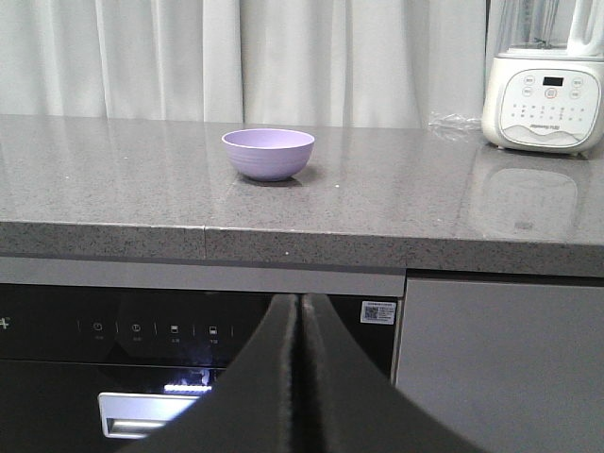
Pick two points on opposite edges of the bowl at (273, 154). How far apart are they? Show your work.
Actual size ≈ 11.3 cm
Edge pixels: (227, 154), (310, 154)
Size in pixels = 310 - 227 = 83 px
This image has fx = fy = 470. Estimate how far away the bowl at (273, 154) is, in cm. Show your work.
Distance from the camera = focal length · actual size / size in pixels = 470 · 11.3 / 83 = 64.0 cm
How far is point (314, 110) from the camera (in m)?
1.099
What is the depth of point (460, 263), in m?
0.509
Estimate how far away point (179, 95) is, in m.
1.098
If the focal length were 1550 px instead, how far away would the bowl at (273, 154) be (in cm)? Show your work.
Distance from the camera = focal length · actual size / size in pixels = 1550 · 11.3 / 83 = 211.0 cm
